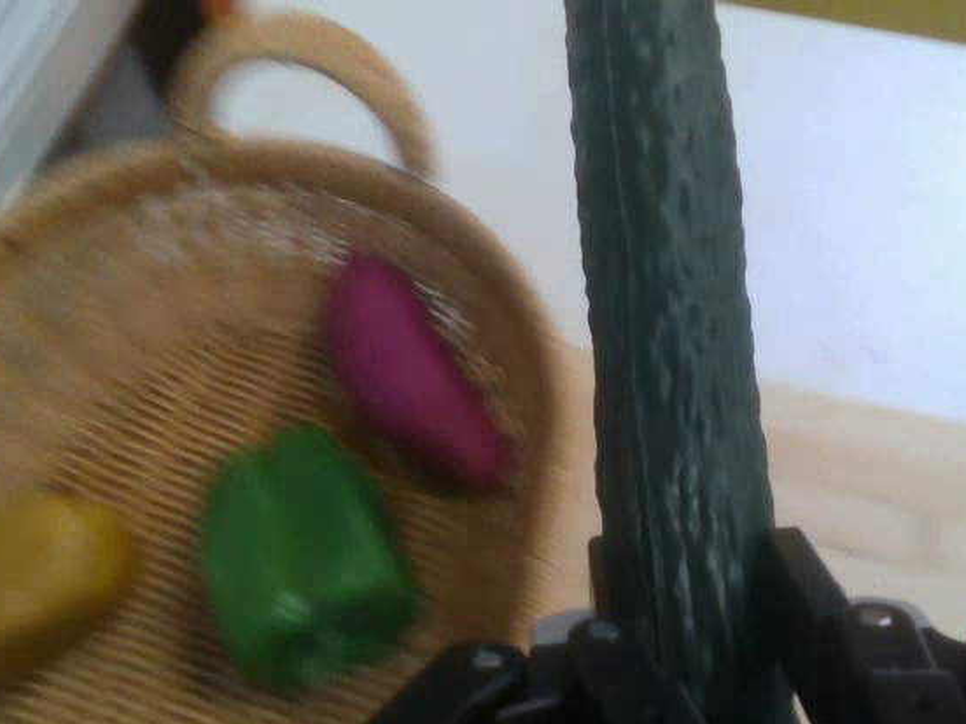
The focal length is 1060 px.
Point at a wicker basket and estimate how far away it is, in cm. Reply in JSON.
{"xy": [91, 350], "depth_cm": 45.1}
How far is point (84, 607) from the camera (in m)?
0.38
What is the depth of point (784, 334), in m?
0.50
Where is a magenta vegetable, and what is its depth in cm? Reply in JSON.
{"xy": [413, 375], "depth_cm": 41.5}
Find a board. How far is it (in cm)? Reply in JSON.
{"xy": [930, 492], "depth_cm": 43.7}
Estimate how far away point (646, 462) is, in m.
0.17
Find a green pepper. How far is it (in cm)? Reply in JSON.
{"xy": [301, 551], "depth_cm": 36.3}
